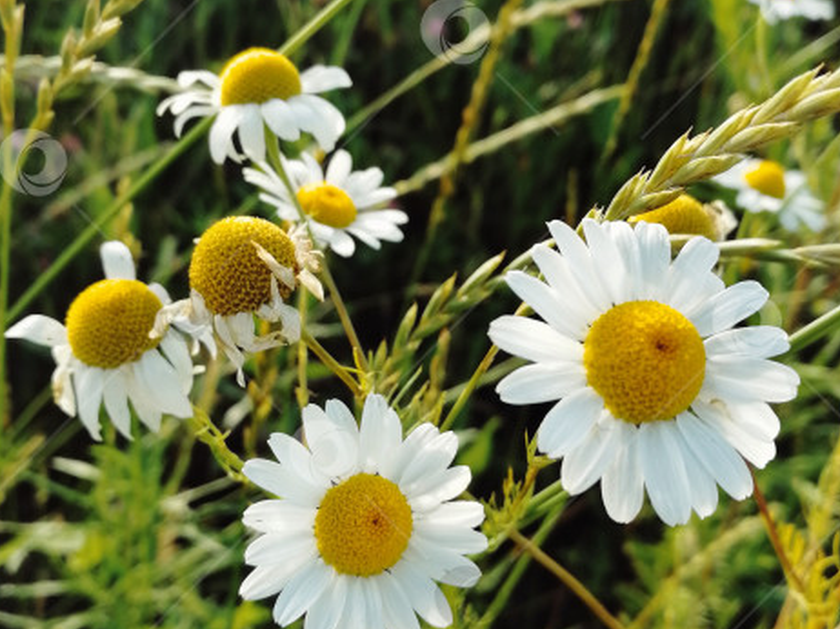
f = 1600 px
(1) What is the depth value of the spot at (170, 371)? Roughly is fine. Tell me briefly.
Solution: Approximately 24 cm.
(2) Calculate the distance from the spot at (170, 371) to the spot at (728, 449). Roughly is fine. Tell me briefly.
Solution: Somewhere around 8 cm.
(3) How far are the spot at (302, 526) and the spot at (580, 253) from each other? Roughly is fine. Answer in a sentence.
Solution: I get 5 cm.
